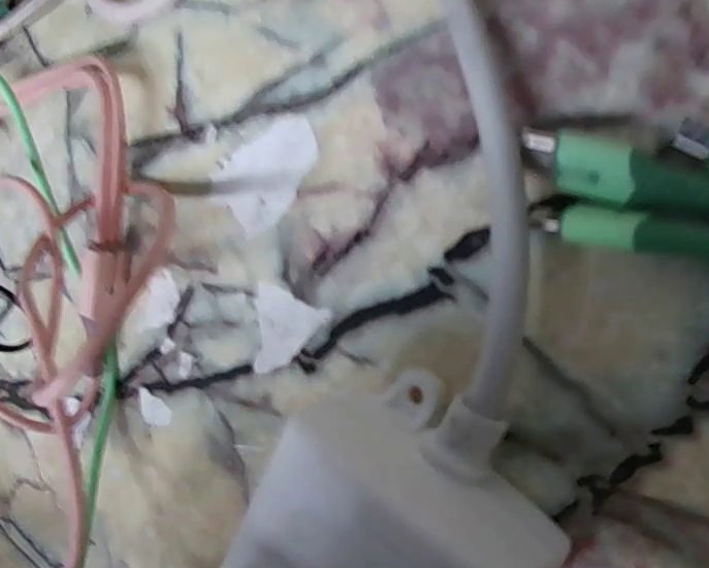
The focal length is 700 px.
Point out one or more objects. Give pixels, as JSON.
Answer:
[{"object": "grey cord", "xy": [464, 43]}]

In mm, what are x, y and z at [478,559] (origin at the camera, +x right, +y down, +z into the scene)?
(17, 40, 93)

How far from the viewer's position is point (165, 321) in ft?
0.61

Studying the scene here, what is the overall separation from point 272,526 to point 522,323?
5.4 centimetres

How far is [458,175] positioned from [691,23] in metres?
0.05

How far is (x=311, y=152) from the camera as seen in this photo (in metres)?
0.16

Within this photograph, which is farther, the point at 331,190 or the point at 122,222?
the point at 122,222

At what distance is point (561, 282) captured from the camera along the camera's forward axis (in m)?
0.12

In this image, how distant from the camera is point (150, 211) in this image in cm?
19.4

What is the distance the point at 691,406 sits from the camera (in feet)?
0.34

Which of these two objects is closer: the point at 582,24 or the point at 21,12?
the point at 582,24

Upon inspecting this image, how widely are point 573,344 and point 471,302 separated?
0.072 ft

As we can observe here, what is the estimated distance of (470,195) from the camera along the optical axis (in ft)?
0.43

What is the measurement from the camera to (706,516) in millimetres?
101

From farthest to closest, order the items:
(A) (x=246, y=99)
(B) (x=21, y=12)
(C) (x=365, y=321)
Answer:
(B) (x=21, y=12)
(A) (x=246, y=99)
(C) (x=365, y=321)

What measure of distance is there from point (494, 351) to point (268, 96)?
0.09 metres

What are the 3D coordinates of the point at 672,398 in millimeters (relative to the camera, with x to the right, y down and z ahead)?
(53, 19, 107)

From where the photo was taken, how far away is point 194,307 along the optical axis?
0.587 ft
